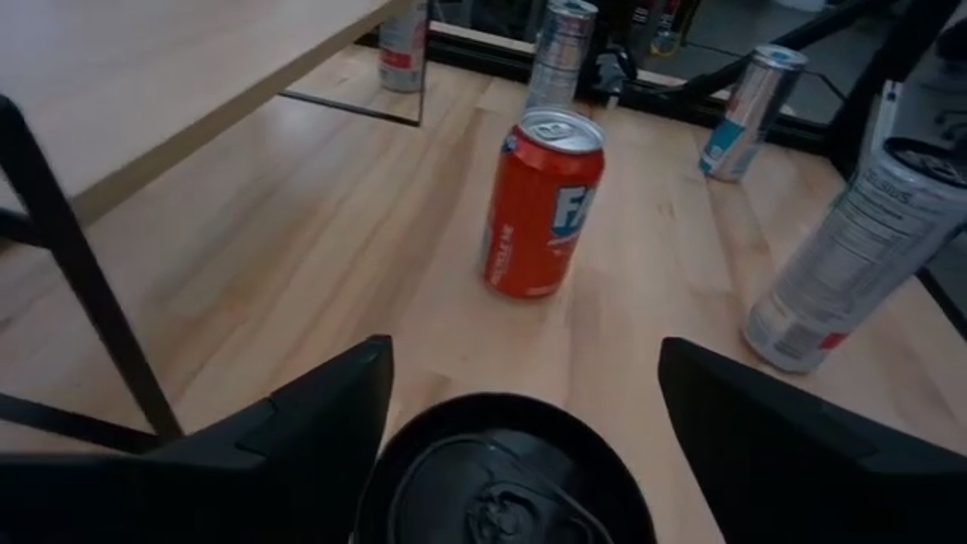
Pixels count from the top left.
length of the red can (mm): 129
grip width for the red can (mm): 61
